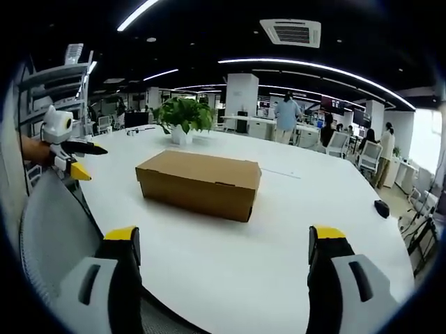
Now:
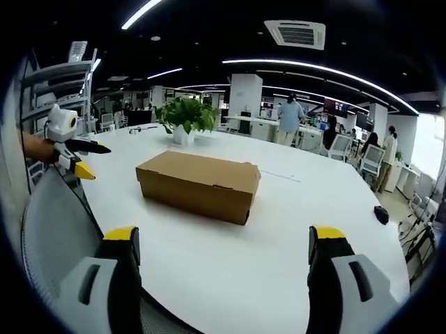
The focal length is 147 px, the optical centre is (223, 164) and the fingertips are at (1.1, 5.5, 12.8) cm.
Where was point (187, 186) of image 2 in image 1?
[188, 184]
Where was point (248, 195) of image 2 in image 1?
[251, 191]
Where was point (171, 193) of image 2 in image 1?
[172, 192]
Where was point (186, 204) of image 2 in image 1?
[187, 203]
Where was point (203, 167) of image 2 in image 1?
[204, 165]
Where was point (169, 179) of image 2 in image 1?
[170, 178]
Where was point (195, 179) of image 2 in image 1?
[196, 177]
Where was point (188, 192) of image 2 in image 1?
[189, 190]
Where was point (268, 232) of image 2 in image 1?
[271, 229]
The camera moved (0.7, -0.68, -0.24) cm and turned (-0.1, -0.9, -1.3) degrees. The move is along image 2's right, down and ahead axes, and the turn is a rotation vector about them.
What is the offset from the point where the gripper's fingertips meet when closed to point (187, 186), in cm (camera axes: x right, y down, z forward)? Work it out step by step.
Match in image 1: (188, 184)
Lens distortion: small
With the camera's turn undone = (188, 184) rotated by (0.1, 0.9, 1.3) degrees = (190, 183)
Disparity in x = 190 − 187 = 3 px, too small to triangulate
Depth by eye ≈ 30.6 cm
Right of the camera ≈ -7.7 cm
Down from the camera ≈ 4.7 cm
From the fingertips = (right, down, depth) − fingertips = (-7.7, 4.7, 30.6) − (1.1, 5.5, 12.8) = (-8.8, -0.8, 17.8) cm
Would the fingertips close on that exact spot? no
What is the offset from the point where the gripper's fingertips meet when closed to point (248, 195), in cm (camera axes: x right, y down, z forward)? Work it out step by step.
Match in image 1: (251, 191)
Lens distortion: small
With the camera's turn undone = (251, 191) rotated by (0.1, 0.9, 1.3) degrees = (253, 191)
Disparity in x = 253 − 248 = 5 px, too small to triangulate
Depth by eye ≈ 27.5 cm
Right of the camera ≈ 4.8 cm
Down from the camera ≈ 5.9 cm
From the fingertips = (right, down, depth) − fingertips = (4.8, 5.9, 27.5) − (1.1, 5.5, 12.8) = (3.7, 0.4, 14.7) cm
Would the fingertips close on that exact spot? no
